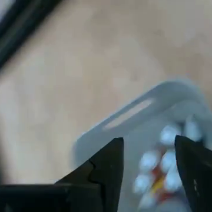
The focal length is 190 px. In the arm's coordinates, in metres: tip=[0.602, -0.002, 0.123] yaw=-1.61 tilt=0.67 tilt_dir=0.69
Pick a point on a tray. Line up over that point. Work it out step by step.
Tray: at (117, 118)
Going straight down, the gripper lands at: (187, 137)
Error right in the picture ≈ -0.086 m
Error up in the picture ≈ 0.024 m
Picture right, in the arm's axes = (cos(yaw), sin(yaw)) = (cos(-1.61), sin(-1.61)) = (-0.039, -0.999)
Picture up, in the arm's axes = (-sin(yaw), cos(yaw)) = (0.999, -0.039)
Move = error right · picture right + error up · picture up = -0.086 · (-0.039, -0.999) + 0.024 · (0.999, -0.039) = (0.027, 0.085) m
Goal = tip + move = (0.602, -0.002) + (0.027, 0.085) = (0.629, 0.083) m
Distance to move = √(0.027² + 0.085²) = 0.089 m
Lined up before the move (within 0.02 m)? 0.089 ≥ 0.02, so no
